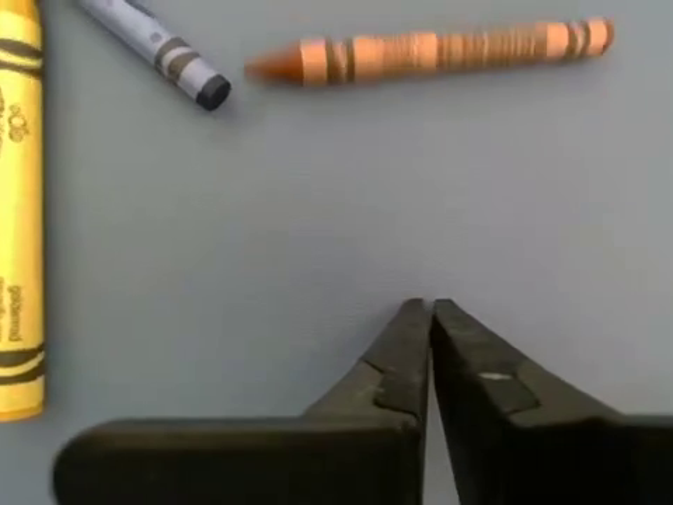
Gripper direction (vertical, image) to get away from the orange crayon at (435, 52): down.
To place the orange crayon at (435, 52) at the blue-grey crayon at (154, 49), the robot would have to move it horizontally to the left in the image.
